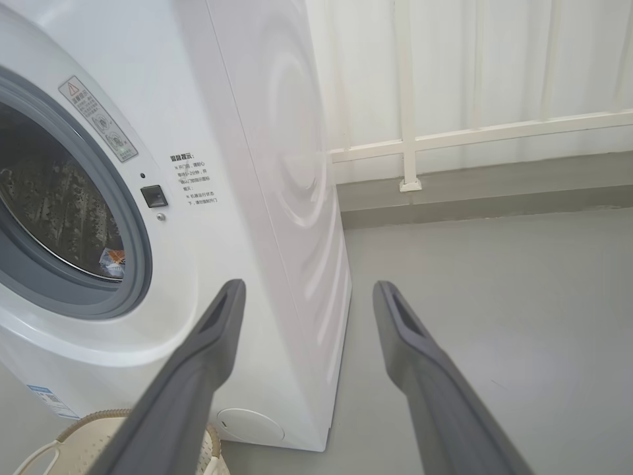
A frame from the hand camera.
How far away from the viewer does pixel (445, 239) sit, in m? 1.004
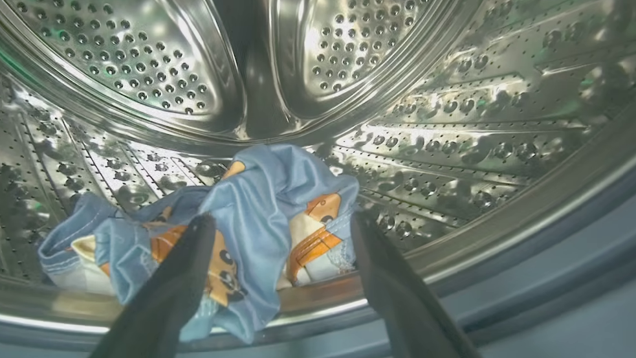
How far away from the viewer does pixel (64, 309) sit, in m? 0.129
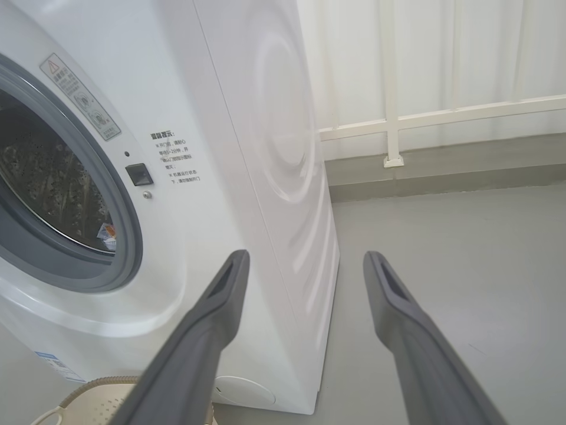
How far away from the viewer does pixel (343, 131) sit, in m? 1.138
